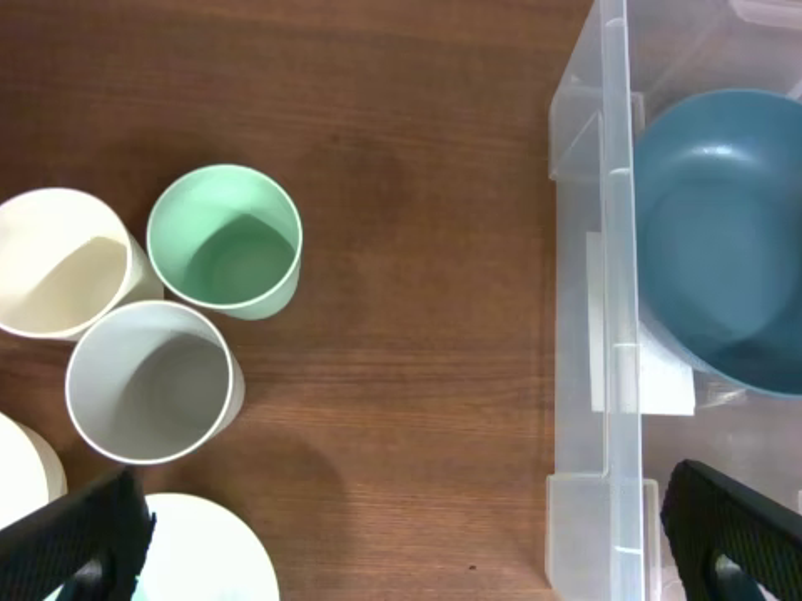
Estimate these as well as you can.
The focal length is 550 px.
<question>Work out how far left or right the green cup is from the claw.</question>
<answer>Looks like 4.6 inches left.</answer>
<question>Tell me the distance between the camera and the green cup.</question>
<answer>Close to 13.1 inches.</answer>
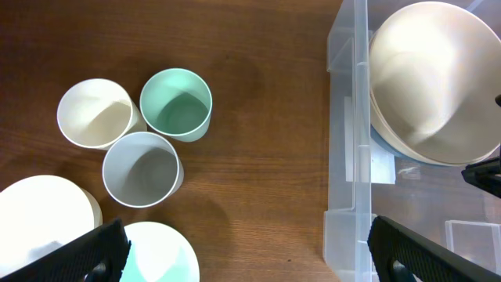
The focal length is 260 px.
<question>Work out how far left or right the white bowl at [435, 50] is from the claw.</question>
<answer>Looks like 10.3 inches right.</answer>
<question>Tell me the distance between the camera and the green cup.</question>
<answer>Close to 13.4 inches.</answer>
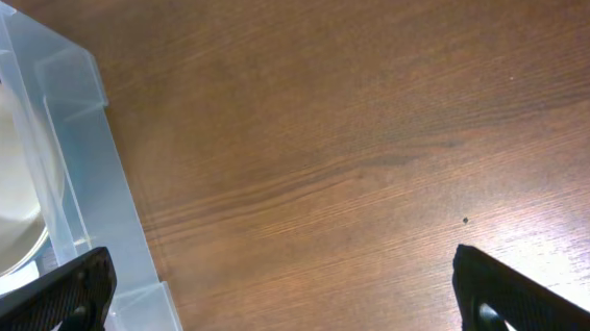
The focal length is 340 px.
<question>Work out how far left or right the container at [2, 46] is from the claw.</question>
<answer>Looks like 8.1 inches left.</answer>
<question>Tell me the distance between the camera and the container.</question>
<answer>Close to 9.9 inches.</answer>
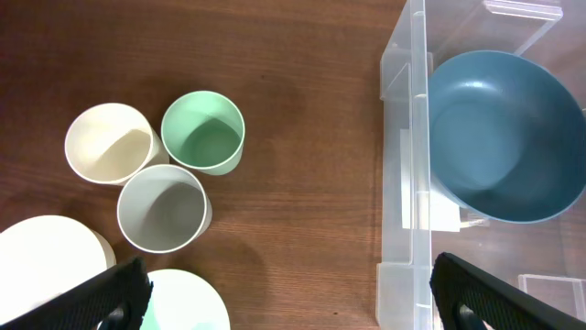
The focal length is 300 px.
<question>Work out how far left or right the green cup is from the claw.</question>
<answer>Looks like 4.2 inches left.</answer>
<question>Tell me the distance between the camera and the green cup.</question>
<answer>Close to 13.7 inches.</answer>
